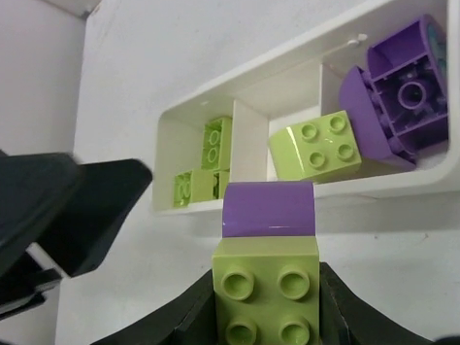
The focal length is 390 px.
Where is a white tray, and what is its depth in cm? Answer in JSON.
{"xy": [287, 86], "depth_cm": 27.2}
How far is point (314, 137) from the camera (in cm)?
20.9
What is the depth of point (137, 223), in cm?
49.3
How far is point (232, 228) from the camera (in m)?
0.129
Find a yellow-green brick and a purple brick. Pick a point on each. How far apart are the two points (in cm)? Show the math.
Yellow-green brick: pixel (266, 276), depth ≈ 11.4 cm
Purple brick: pixel (266, 208), depth ≈ 13.2 cm
Gap in the image plane ≈ 2.1 cm
Depth gap = 13.2 − 11.4 = 1.8 cm
Straight-line distance = √(gap in the image plane² + depth gap²) = √(2.1² + 1.8²) = 2.8 cm
